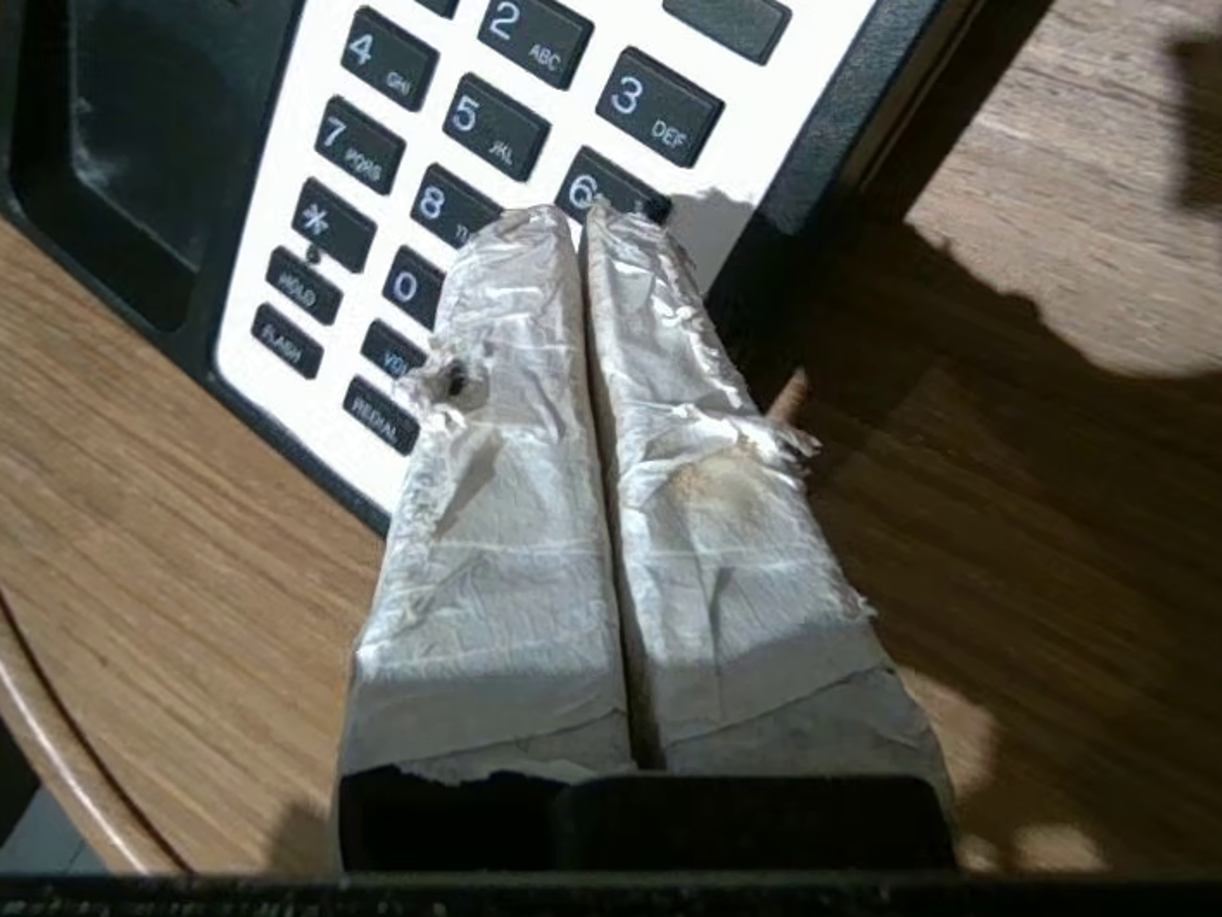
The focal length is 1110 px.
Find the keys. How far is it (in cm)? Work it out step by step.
Location: (499, 126)
Opposite edges: (452, 101), (537, 155)
Apparent size = √((537 - 452)² + (155 - 101)²) = 101 px
True size ≈ 1.5 cm
Distance = focal length × true size / apparent size = 1110 × 1.5 / 101 = 16.5 cm
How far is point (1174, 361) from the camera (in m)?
0.153
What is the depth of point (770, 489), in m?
0.083
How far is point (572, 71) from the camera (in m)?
0.145
